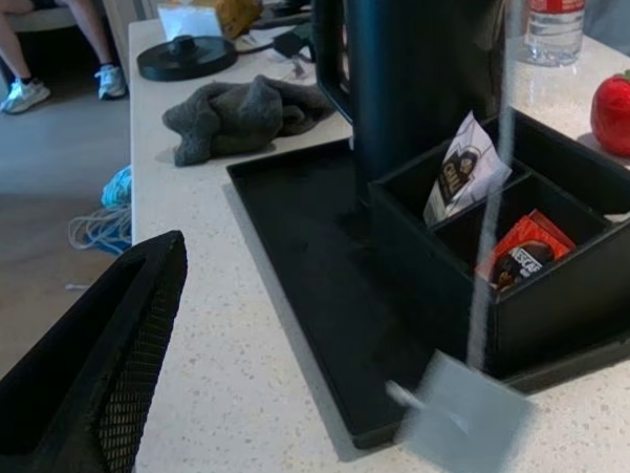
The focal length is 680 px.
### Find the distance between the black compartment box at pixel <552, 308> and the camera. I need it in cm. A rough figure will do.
around 37cm

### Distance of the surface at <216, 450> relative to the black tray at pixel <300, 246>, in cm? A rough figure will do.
around 21cm

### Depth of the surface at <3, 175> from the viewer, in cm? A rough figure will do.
around 299cm

